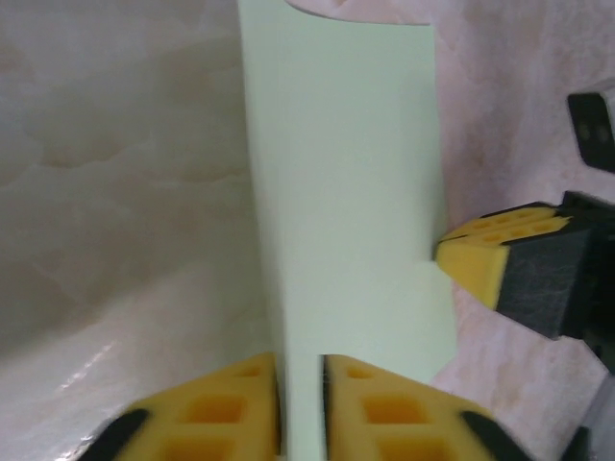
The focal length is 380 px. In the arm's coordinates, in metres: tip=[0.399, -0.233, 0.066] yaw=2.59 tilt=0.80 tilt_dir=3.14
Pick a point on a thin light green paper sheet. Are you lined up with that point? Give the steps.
Thin light green paper sheet: pixel (340, 93)
Spot straight below the gripper: (210, 324)
Error right in the picture ≈ 0.059 m
Error up in the picture ≈ 0.089 m
Picture right, in the arm's axes = (cos(yaw), sin(yaw)) = (cos(2.59), sin(2.59)) = (-0.852, 0.524)
Picture up, in the arm's axes = (-sin(yaw), cos(yaw)) = (-0.524, -0.852)
Move = error right × picture right + error up × picture up = 0.059 × (-0.852, 0.524) + 0.089 × (-0.524, -0.852) = (-0.097, -0.045) m
Goal = tip + move = (0.399, -0.233) + (-0.097, -0.045) = (0.302, -0.278) m
Distance to move = √((-0.097)² + (-0.045)²) = 0.107 m
Lined up (within 0.02 m)? 0.107 ≥ 0.02, so no
